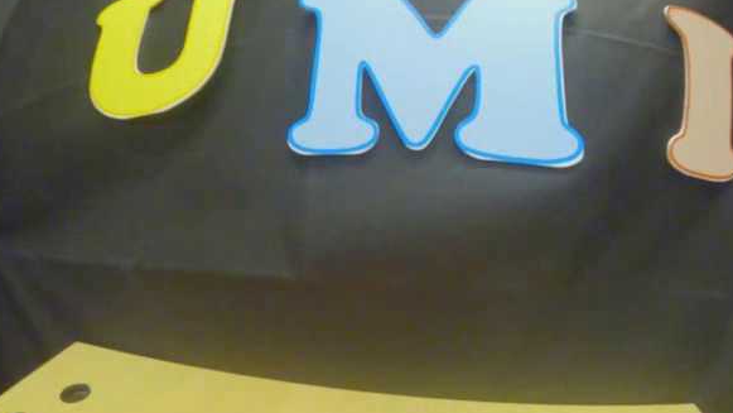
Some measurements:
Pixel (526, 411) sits forty-four centimetres from the camera.
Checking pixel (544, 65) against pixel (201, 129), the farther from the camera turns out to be pixel (201, 129).
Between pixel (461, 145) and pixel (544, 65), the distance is seventeen centimetres.
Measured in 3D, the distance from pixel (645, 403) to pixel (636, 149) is forty-three centimetres.
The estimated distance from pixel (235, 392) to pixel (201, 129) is forty-two centimetres.
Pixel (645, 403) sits forty-four centimetres from the camera.
